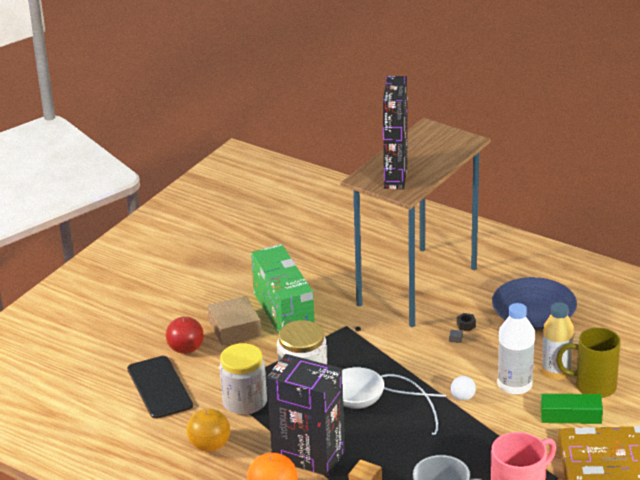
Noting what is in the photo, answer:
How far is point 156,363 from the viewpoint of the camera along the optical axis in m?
3.08

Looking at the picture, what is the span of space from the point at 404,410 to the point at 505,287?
0.38 meters

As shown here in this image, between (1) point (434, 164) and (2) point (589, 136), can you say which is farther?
(2) point (589, 136)

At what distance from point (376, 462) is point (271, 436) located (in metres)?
0.18

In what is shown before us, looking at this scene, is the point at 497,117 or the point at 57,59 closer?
the point at 497,117

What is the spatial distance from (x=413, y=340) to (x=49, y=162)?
4.214ft

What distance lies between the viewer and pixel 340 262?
3.34m

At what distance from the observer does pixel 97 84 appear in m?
5.32

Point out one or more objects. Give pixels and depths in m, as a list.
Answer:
- nut (466, 322): 3.137 m
- box (234, 320): 3.131 m

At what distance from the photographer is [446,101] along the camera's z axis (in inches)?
203.13

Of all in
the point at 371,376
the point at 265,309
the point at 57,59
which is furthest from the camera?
the point at 57,59

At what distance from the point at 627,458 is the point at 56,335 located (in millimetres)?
1079

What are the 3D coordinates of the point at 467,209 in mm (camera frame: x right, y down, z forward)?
(403, -83, 4660)

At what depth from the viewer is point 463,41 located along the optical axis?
5480mm

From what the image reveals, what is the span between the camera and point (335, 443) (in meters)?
2.82

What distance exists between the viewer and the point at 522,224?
4589 millimetres

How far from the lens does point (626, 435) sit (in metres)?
2.85

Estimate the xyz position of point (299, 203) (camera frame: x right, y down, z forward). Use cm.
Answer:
(-4.2, -7.5, 352.4)
